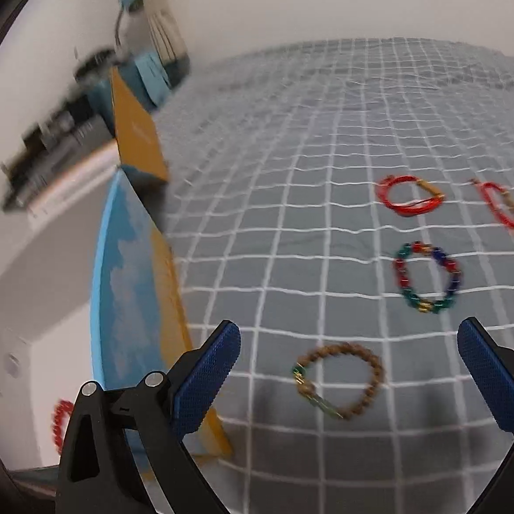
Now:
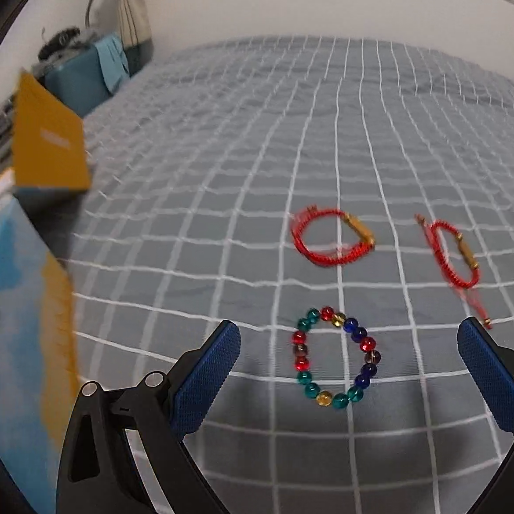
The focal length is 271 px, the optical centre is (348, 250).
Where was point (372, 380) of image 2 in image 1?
[458, 291]
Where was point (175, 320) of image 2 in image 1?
[293, 262]
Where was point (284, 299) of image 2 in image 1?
[383, 239]
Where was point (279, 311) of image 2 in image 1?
[381, 247]
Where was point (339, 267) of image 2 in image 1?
[420, 215]
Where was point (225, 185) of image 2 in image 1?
[310, 165]
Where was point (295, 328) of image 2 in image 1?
[395, 258]
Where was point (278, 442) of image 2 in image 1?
[391, 345]
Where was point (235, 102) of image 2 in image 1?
[291, 102]
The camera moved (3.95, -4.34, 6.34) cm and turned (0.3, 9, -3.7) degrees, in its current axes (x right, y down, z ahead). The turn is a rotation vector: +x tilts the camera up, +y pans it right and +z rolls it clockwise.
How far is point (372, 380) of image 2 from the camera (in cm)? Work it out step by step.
Same point in image 1: (458, 291)
Lens distortion: too large to triangulate
Depth ≈ 16.0 cm
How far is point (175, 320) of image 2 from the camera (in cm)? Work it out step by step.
Same point in image 1: (293, 262)
Lens distortion: too large to triangulate
Depth ≈ 16.3 cm
